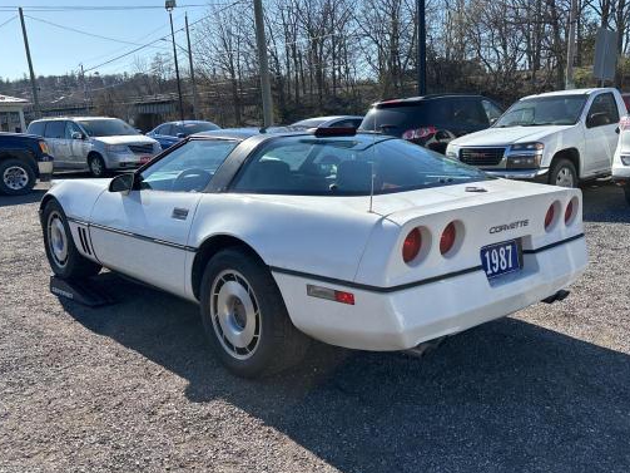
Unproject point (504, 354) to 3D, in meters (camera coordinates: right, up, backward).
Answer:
(1.17, -0.73, -3.74)

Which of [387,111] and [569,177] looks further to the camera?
[387,111]

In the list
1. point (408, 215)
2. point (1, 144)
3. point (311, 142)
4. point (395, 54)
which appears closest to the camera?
point (408, 215)

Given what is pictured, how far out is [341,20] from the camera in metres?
42.2

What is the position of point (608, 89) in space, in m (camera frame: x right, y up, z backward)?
(4.57, 2.29, -9.40)

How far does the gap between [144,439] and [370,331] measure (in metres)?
1.20

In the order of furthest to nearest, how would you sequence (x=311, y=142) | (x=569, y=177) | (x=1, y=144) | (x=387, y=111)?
1. (x=1, y=144)
2. (x=387, y=111)
3. (x=569, y=177)
4. (x=311, y=142)

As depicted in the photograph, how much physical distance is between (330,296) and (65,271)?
3.44 meters

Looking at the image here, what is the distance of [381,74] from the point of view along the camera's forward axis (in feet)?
128

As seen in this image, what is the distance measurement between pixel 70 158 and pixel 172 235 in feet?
45.6

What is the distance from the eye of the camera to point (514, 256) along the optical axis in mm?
3312

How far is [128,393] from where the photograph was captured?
3.49 m

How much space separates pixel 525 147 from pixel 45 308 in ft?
20.0

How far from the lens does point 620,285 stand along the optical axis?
16.3 feet

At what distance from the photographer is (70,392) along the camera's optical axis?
11.6ft

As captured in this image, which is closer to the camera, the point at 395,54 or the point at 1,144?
the point at 1,144

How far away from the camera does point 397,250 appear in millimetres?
2741

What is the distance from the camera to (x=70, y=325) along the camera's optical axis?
4650 mm

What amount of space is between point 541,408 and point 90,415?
2.32 m

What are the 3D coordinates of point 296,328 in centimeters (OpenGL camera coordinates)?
(-10, -49, -329)

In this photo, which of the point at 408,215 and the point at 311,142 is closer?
the point at 408,215

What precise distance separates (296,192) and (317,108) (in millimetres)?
40358

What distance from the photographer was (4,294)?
5564 mm
